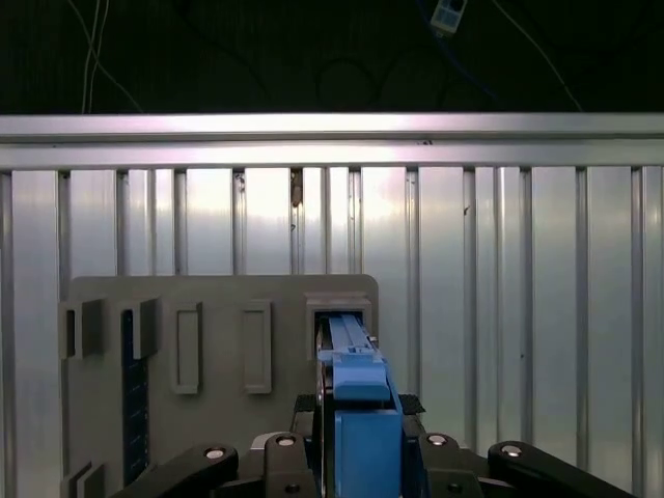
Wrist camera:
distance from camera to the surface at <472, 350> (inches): 11.3
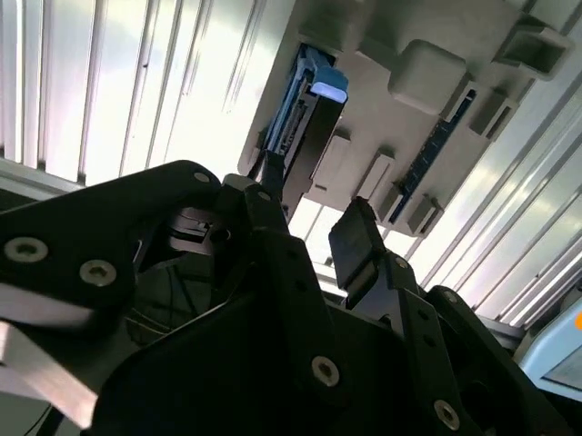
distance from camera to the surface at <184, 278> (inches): 53.8
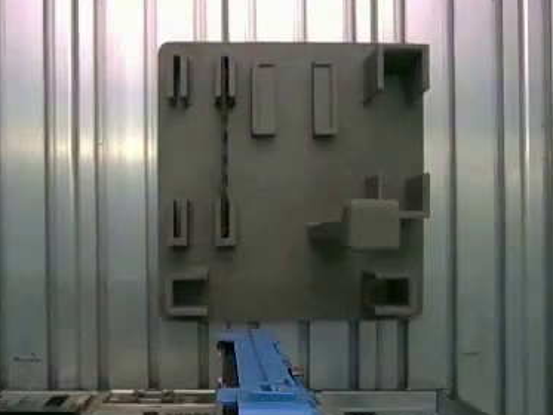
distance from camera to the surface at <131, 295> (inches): 17.9
